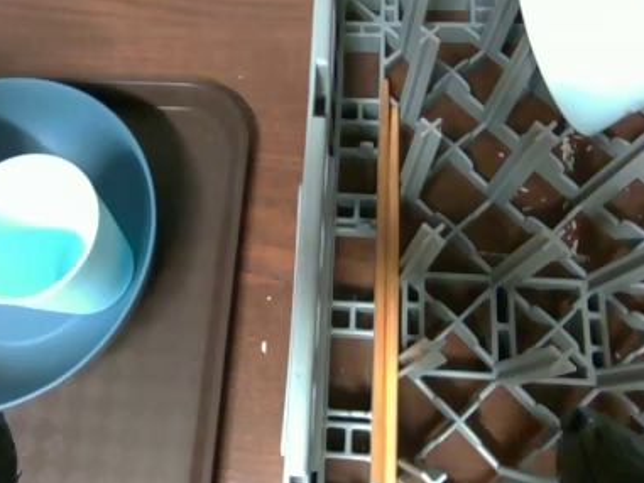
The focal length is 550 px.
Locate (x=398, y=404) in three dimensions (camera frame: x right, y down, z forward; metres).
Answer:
(0.042, 0.092, 0.313)

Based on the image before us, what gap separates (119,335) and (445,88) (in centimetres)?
26.5

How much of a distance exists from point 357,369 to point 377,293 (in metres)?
0.047

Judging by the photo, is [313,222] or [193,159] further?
[193,159]

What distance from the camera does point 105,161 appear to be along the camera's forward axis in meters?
0.336

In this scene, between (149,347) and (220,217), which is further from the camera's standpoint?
(220,217)

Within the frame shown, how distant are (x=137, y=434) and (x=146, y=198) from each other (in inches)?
5.40

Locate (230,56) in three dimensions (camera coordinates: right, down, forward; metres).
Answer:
(-0.066, -0.131, 0.389)

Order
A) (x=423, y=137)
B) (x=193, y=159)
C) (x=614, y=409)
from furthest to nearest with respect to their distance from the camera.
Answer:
(x=193, y=159) → (x=614, y=409) → (x=423, y=137)

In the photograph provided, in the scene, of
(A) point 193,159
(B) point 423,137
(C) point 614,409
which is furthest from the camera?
(A) point 193,159

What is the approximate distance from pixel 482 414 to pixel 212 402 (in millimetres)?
152

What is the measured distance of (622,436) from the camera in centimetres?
8.5

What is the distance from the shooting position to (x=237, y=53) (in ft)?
1.280

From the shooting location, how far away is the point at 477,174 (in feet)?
1.179

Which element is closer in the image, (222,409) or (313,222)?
(313,222)

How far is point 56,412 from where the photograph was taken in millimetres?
310

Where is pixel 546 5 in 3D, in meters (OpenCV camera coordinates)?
(0.091, -0.096, 0.235)

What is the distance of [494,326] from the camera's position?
31.4 centimetres

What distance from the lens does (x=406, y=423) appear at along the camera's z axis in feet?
1.016

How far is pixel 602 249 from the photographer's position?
340 millimetres

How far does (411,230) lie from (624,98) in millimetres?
135

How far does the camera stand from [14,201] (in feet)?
0.912

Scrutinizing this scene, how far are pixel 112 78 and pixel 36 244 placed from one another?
0.140 m
